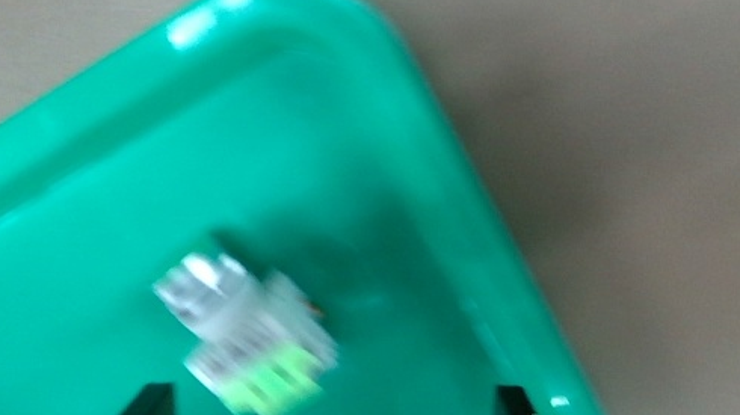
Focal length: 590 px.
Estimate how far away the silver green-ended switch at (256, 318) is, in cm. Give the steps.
True size ≈ 4.6 cm
Endpoints: (196, 379), (292, 283)
Apparent size = √((292 - 196)² + (379 - 283)²) = 136 px
Depth = focal length × true size / apparent size = 590 × 4.6 / 136 = 20.0 cm
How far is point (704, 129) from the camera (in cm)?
20.5
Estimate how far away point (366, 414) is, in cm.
24.0
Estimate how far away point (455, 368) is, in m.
0.233
